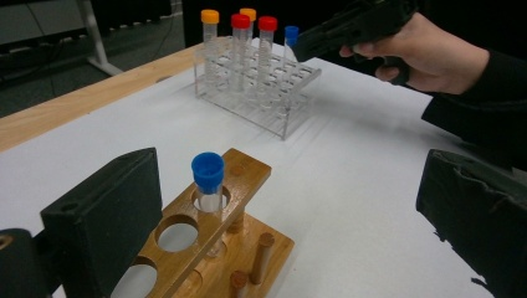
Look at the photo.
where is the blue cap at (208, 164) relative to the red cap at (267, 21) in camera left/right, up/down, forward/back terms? 34 millimeters left; 155 millimeters down; 171 millimeters back
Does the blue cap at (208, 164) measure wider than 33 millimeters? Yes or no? no
